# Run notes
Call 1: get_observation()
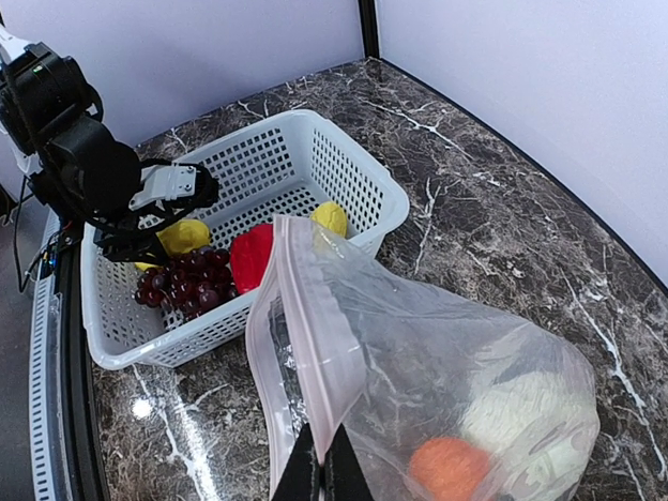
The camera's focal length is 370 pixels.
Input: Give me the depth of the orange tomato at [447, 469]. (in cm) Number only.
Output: 22.9
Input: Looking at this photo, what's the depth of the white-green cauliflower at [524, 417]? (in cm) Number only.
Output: 24.6
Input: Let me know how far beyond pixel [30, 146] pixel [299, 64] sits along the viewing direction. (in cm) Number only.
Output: 58.6
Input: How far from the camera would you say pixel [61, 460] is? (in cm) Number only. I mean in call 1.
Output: 30.6
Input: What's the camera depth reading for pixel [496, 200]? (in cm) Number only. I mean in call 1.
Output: 47.6
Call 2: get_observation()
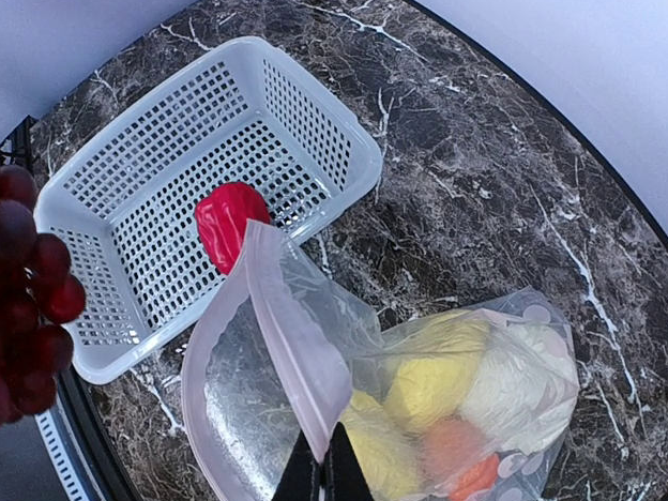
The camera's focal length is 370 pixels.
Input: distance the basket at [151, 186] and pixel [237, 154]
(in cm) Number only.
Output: 12.4
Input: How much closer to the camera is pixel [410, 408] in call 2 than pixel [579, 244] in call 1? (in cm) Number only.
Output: 15.6
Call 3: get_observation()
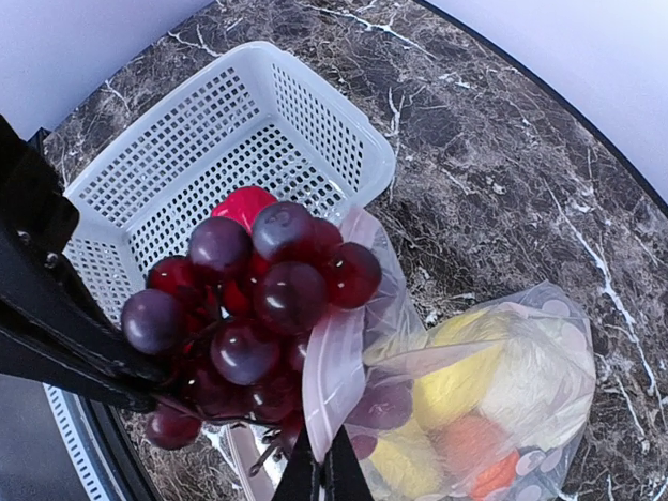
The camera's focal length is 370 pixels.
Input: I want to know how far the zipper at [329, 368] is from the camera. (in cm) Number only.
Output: 9.5
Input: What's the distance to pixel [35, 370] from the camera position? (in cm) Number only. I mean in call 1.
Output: 38.6
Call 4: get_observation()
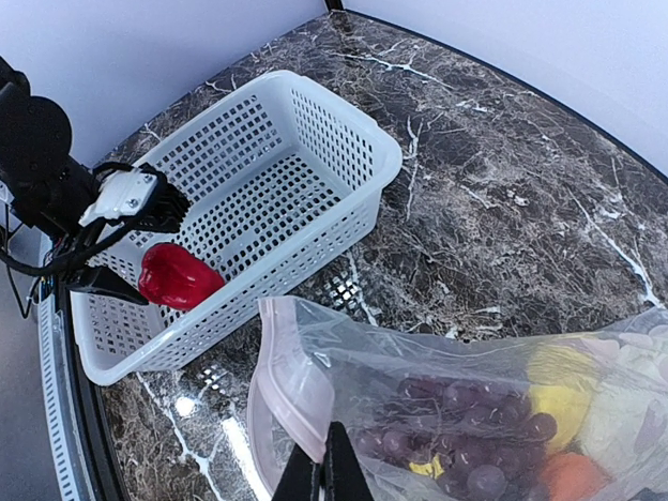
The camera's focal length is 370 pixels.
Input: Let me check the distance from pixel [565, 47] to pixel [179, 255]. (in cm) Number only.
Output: 53.3
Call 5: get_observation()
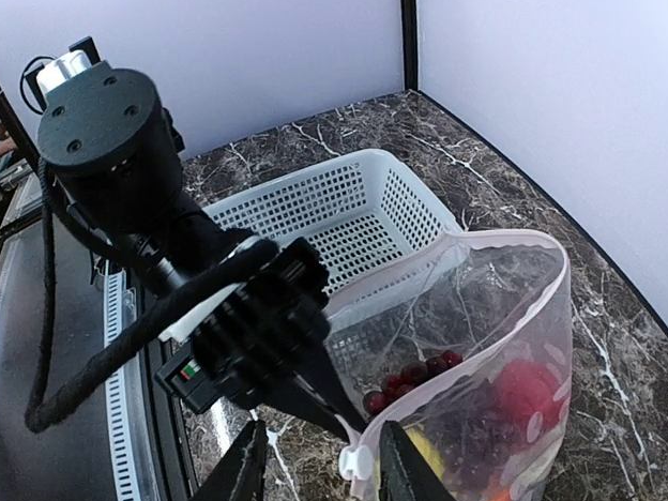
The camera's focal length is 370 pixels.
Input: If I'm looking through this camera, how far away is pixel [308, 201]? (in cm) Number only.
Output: 58.8
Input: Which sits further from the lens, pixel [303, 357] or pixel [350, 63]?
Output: pixel [350, 63]
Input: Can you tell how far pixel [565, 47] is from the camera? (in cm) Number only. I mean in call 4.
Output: 36.3
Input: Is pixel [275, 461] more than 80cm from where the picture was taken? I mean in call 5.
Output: Nope.
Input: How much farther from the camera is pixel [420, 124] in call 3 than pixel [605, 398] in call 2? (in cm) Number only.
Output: 12.2
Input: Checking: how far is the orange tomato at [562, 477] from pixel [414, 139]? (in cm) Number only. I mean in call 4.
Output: 39.6
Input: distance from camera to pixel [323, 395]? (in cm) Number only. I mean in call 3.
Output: 8.9
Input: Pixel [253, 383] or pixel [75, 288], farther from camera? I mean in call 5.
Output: pixel [75, 288]
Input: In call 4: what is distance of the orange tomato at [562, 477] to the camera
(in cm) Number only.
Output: 20.1
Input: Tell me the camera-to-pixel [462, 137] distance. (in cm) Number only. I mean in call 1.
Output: 57.2
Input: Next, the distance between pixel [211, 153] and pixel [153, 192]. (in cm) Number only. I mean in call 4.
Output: 21.9
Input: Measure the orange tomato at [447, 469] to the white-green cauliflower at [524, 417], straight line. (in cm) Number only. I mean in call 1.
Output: 7.6
